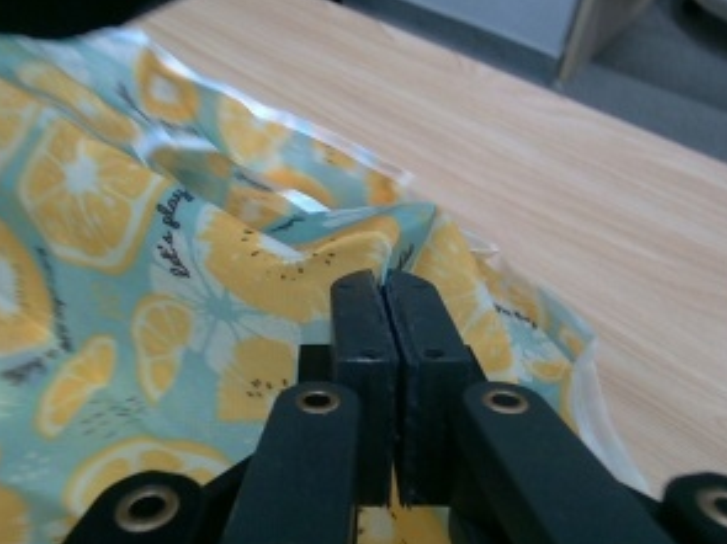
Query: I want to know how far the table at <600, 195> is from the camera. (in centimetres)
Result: That's 35.4 cm.
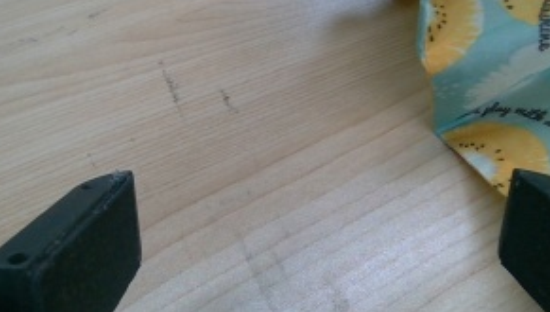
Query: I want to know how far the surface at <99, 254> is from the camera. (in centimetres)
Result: That's 7.6 cm.
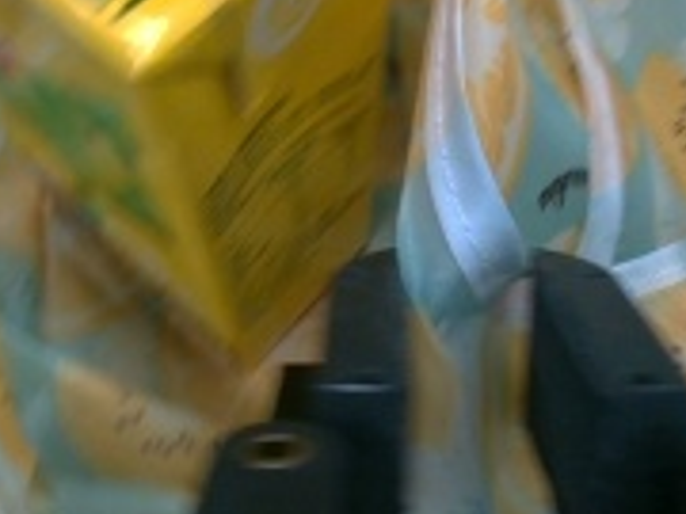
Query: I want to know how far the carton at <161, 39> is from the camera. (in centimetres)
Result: That's 8.6 cm.
